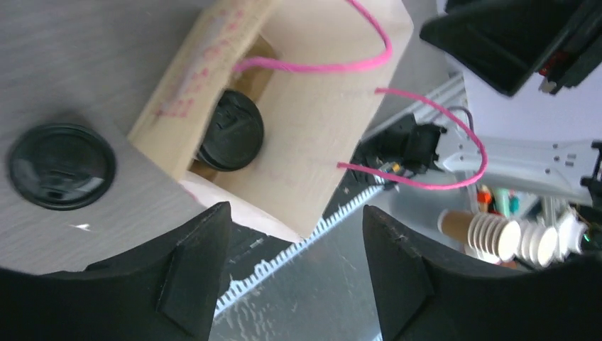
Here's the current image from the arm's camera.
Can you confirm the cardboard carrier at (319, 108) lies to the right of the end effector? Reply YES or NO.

YES.

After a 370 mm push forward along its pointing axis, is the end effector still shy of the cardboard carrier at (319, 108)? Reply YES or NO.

NO.

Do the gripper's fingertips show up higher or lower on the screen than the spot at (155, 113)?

Lower.

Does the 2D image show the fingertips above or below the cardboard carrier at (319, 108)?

Below.

